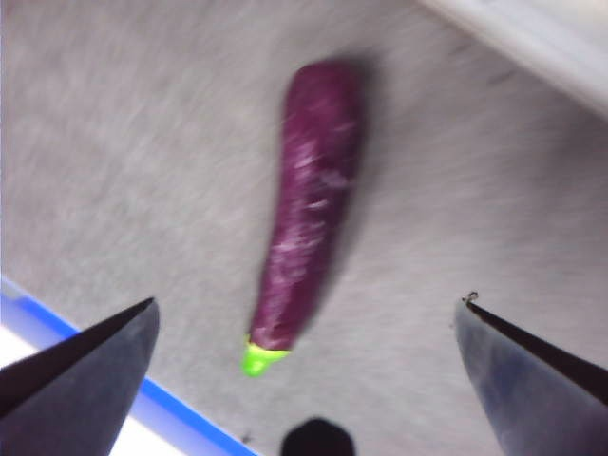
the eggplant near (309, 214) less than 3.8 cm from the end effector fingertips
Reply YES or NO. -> NO
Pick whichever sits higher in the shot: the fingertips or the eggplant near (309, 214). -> the eggplant near (309, 214)
